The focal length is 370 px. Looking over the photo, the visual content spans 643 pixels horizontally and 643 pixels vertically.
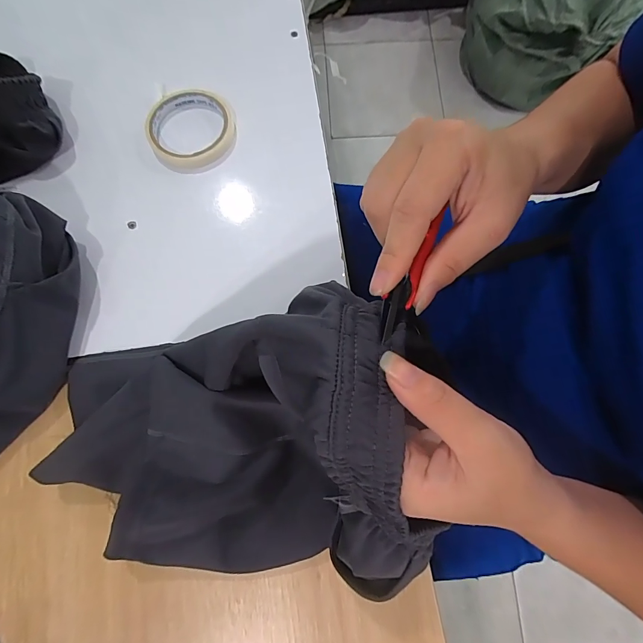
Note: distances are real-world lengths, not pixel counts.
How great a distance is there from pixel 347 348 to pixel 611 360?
7.27 inches

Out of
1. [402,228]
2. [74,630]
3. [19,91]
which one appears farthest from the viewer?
[19,91]

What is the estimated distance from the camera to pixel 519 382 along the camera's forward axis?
0.29m

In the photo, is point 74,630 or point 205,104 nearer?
point 74,630

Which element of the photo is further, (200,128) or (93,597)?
(200,128)

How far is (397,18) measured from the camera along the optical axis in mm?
1402

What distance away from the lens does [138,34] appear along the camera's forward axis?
1.12 meters

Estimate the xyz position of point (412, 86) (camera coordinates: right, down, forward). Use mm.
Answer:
(341, -885, 1391)

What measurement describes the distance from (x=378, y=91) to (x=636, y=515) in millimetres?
1510

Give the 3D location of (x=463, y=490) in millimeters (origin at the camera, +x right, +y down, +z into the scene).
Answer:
(66, 78, 170)

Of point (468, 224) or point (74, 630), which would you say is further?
point (74, 630)

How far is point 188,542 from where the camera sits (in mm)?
297

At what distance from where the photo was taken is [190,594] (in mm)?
322

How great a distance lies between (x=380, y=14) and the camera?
1.38 m

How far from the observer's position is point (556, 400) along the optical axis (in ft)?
0.91

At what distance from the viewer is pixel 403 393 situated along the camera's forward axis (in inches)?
6.83

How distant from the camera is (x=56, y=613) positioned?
1.043 feet

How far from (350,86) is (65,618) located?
152.4cm

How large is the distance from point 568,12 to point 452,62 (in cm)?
44.5

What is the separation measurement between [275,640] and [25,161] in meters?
0.53

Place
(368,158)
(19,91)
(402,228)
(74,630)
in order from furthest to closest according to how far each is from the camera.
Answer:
(368,158)
(19,91)
(74,630)
(402,228)

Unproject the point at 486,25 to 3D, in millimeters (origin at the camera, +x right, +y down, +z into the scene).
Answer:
(497, -890, 1112)

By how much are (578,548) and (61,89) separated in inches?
58.91
